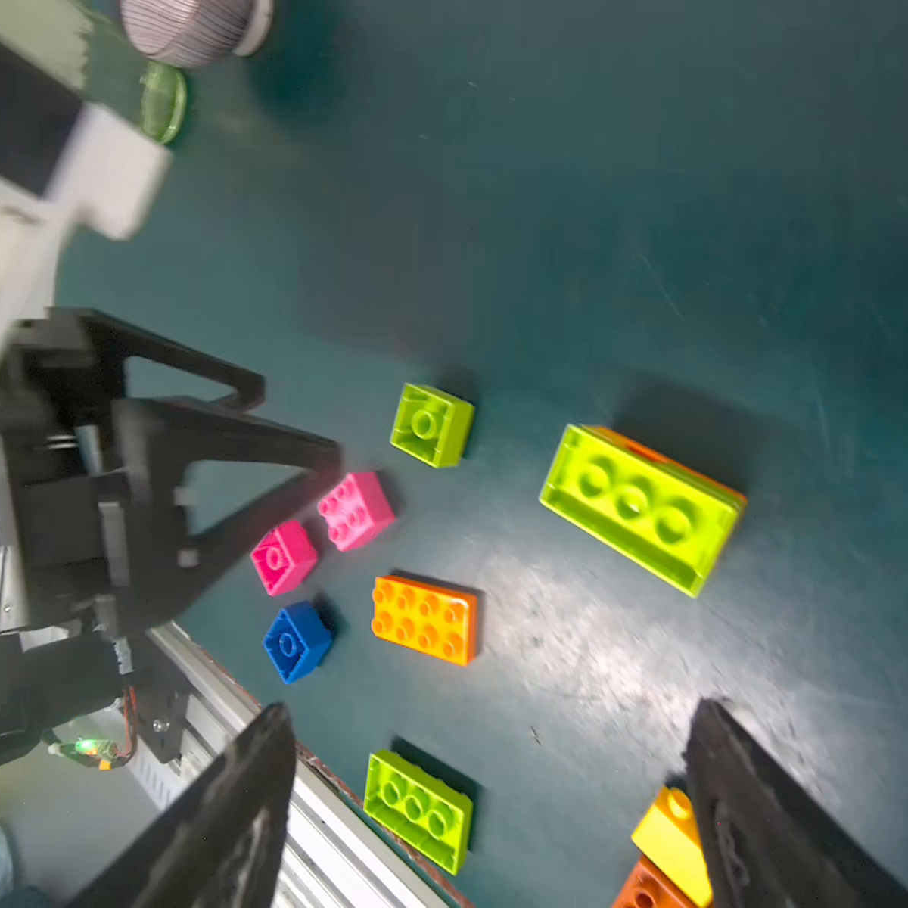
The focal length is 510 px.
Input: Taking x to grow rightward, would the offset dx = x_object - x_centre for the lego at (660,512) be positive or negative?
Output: positive
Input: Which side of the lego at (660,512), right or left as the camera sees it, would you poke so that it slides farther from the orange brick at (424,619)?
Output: left
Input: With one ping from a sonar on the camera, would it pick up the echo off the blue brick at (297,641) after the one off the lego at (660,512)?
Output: yes
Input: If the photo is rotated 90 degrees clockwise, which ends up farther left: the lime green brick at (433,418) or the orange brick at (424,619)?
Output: the orange brick
